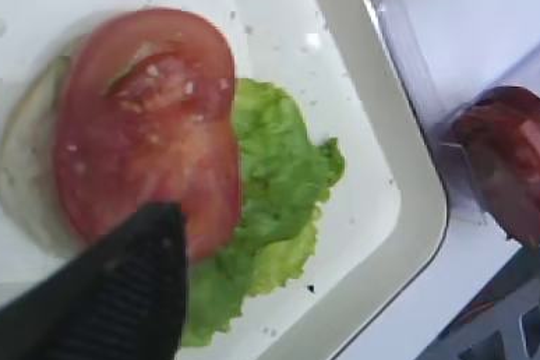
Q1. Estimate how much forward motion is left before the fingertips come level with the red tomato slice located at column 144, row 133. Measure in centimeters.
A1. 11.0 cm.

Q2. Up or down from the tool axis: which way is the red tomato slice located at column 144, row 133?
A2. Down.

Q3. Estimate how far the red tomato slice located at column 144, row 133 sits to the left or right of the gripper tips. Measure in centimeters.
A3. Left: 7.4 cm.

